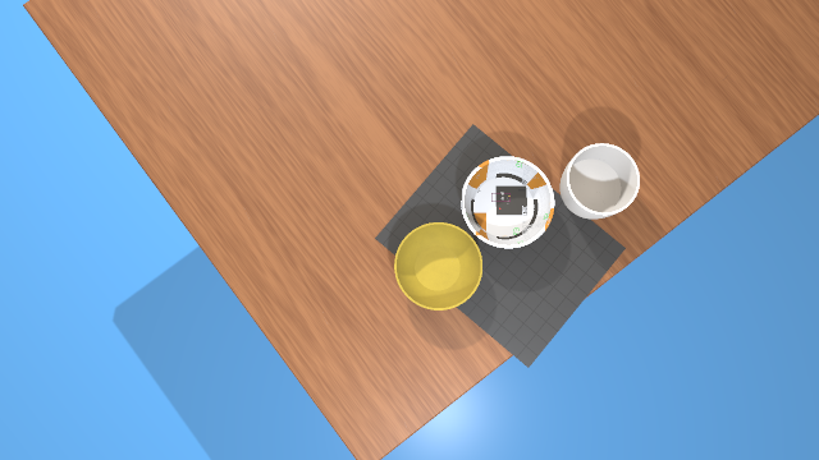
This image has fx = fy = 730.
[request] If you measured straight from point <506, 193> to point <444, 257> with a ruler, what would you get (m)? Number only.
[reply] 0.134
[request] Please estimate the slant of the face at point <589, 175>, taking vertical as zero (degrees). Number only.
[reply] 90
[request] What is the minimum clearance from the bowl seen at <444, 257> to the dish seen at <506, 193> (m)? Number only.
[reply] 0.006
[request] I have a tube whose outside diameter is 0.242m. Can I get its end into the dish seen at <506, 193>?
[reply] No.
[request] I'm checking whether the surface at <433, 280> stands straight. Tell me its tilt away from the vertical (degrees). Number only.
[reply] 89
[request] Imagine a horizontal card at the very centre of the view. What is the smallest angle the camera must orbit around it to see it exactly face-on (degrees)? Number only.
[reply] 8
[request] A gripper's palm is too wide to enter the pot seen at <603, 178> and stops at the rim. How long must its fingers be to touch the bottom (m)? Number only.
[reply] 0.066
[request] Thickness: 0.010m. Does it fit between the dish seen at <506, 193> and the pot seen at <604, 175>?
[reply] Yes.
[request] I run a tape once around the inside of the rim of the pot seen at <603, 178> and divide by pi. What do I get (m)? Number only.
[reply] 0.097
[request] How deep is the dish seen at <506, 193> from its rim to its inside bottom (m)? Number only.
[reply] 0.045
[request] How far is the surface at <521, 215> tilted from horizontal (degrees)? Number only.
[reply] 0
